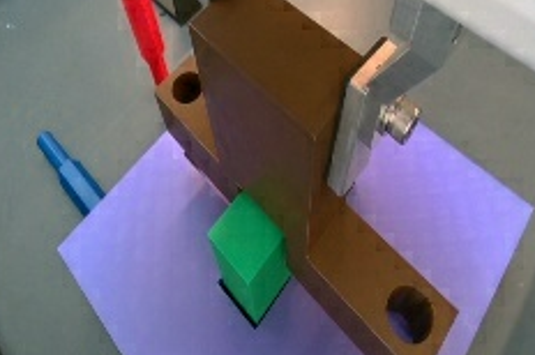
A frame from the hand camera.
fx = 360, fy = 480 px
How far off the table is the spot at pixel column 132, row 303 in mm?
54 millimetres
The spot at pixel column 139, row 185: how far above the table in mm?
54 millimetres
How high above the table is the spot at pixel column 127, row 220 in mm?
54 millimetres
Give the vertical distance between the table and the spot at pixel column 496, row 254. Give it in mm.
52 millimetres
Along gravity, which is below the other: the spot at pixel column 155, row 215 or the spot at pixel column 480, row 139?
the spot at pixel column 480, row 139
